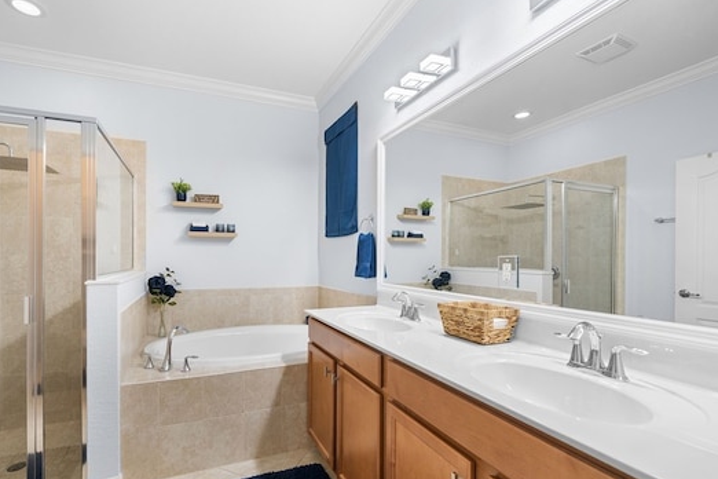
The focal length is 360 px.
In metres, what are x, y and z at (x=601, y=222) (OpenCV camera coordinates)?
(0.75, -0.05, 1.22)

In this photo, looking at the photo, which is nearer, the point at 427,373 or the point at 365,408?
the point at 427,373

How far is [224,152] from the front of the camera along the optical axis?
3013 millimetres

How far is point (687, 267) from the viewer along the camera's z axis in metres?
1.02

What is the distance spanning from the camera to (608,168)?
1.20 m

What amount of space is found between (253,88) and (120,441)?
269 cm

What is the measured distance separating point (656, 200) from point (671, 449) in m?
0.69

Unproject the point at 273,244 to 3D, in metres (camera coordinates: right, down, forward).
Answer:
(-0.78, 0.05, 3.17)

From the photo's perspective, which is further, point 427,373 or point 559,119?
point 559,119

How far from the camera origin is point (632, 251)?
113 centimetres

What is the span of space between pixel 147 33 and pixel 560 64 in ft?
7.85

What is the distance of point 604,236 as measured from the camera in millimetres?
1207

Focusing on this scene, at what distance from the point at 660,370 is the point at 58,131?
10.8 ft

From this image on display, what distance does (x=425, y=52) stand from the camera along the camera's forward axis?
6.49 ft

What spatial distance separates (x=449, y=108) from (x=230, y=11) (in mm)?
1437

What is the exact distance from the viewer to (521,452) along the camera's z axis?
776 mm

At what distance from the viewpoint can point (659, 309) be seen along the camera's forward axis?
3.47ft

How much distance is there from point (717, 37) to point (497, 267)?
2.96 ft

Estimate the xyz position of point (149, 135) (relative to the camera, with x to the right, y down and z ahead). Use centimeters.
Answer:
(-166, -81, 276)

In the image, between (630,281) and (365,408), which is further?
(365,408)

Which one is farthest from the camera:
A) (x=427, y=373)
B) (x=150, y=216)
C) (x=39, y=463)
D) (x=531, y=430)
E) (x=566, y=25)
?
(x=150, y=216)

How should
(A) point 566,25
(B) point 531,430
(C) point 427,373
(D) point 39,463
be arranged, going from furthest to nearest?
(D) point 39,463
(A) point 566,25
(C) point 427,373
(B) point 531,430

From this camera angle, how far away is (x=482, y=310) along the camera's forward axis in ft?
4.61
